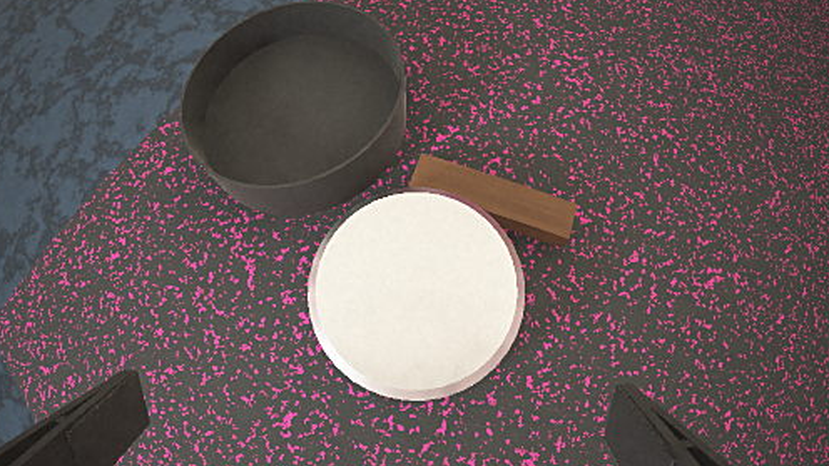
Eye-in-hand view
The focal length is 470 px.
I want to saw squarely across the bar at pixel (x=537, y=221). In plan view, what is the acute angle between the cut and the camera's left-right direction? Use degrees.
68°
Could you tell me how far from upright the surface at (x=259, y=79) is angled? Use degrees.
90°
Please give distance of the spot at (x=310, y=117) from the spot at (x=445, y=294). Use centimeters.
12 centimeters
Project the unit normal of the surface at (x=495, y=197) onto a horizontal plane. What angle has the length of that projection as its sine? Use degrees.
0°
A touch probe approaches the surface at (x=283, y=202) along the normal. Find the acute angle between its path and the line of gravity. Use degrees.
90°
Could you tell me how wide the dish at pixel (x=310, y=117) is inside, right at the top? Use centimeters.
11 centimeters
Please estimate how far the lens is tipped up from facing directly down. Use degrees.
18°
